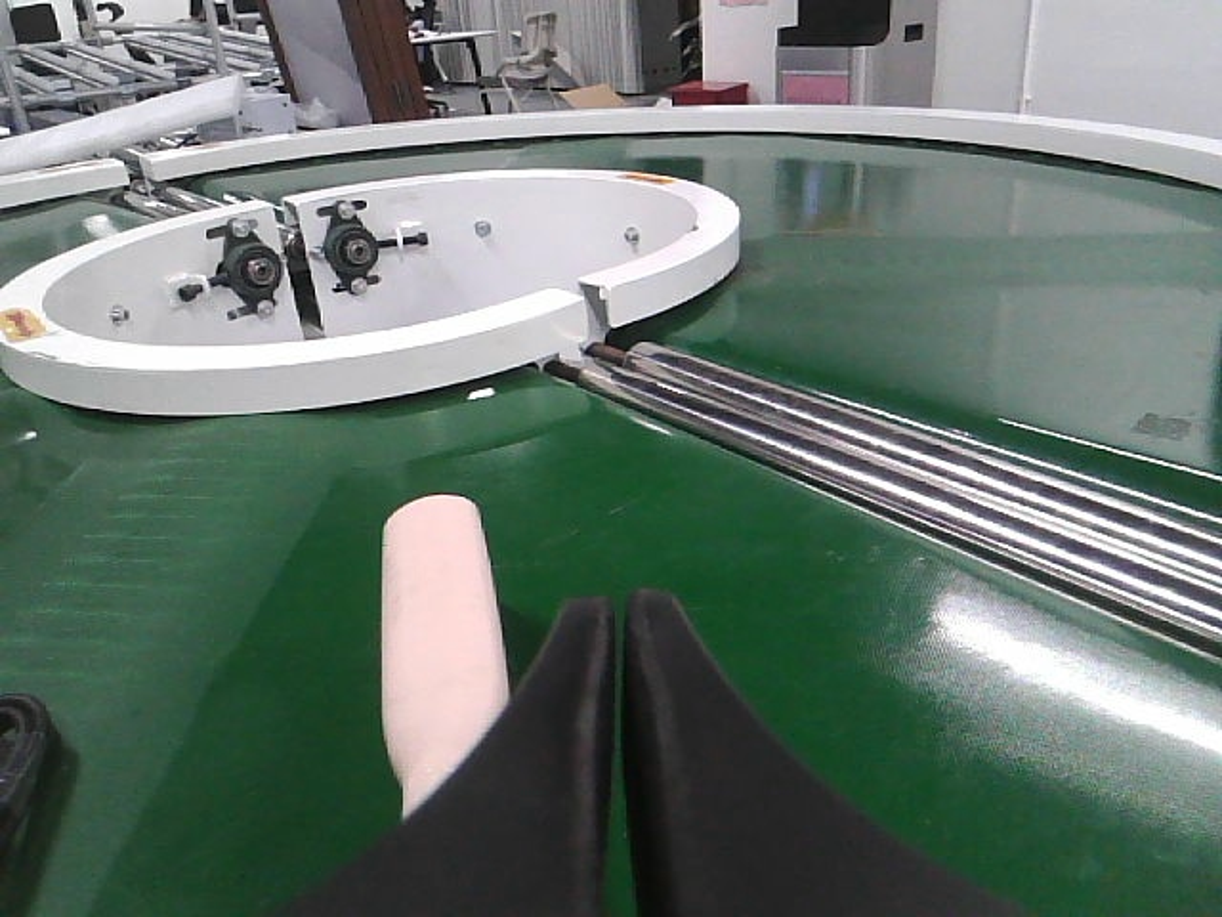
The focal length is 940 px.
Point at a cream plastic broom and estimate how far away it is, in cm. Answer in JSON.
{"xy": [443, 612], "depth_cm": 30.6}
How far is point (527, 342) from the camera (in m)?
0.64
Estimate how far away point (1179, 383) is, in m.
0.56
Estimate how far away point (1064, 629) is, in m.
0.37
